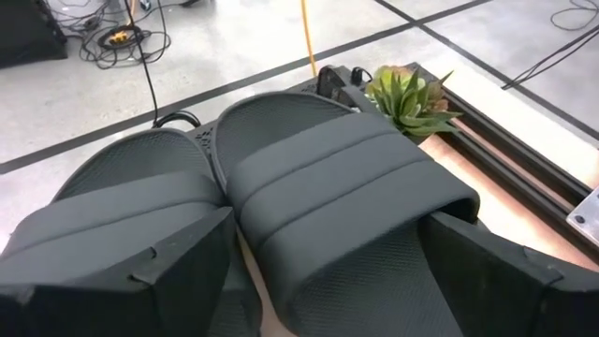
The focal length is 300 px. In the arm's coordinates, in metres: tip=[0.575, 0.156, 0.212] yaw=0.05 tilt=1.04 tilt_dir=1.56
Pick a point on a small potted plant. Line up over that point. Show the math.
Small potted plant: pixel (406, 94)
Going straight down, the gripper lands at: (296, 322)
Gap right in the picture ≈ 0.114 m
Gap up in the picture ≈ 0.223 m
Picture right, in the arm's axes = (cos(yaw), sin(yaw)) = (cos(0.05), sin(0.05)) = (0.999, 0.050)
Picture up, in the arm's axes = (-sin(yaw), cos(yaw)) = (-0.050, 0.999)
Move = gap right · picture right + gap up · picture up = 0.114 · (0.999, 0.050) + 0.223 · (-0.050, 0.999) = (0.103, 0.228) m
Goal = tip + move = (0.575, 0.156) + (0.103, 0.228) = (0.678, 0.384) m
Distance to move = √(0.103² + 0.228²) = 0.250 m
Lined up before moving (within 0.02 m)? 0.250 ≥ 0.02, so no
